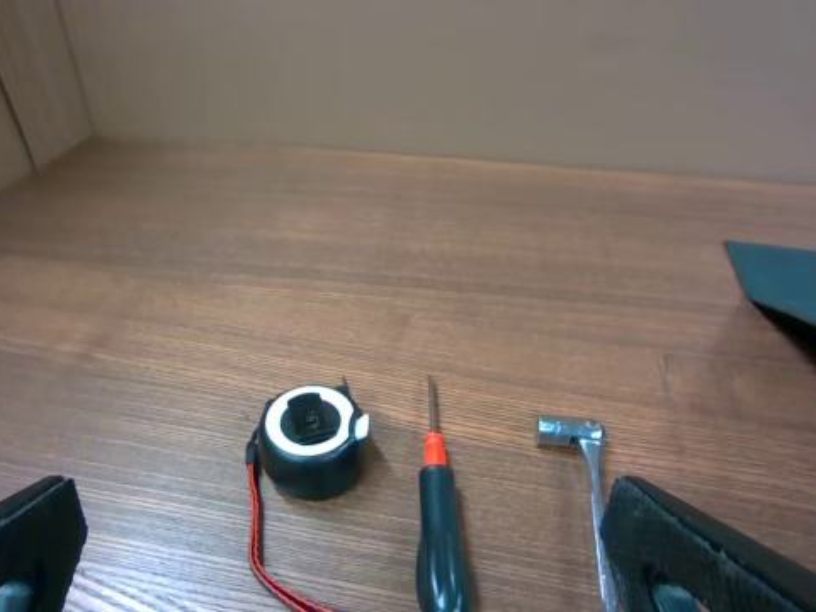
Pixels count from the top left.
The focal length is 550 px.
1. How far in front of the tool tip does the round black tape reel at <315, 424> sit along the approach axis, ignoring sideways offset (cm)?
14.9
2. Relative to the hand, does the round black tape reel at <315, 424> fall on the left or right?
left
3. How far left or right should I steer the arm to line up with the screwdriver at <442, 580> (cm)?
right by 3.8
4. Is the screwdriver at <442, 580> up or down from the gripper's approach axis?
down
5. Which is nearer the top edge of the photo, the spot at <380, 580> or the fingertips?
the fingertips
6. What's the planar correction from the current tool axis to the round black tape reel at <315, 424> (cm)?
left by 1.6, down by 9.9
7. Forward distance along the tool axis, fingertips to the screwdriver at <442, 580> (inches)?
3.2
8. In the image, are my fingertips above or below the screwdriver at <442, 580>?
above
